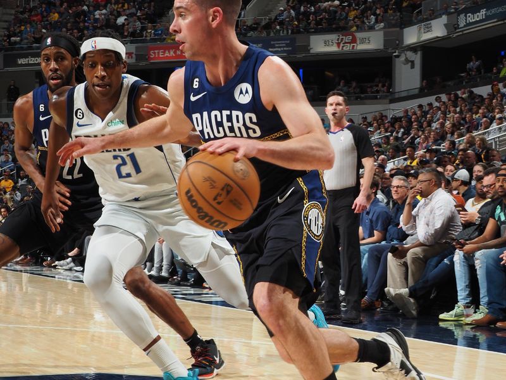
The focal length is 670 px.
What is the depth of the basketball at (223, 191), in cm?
233.0
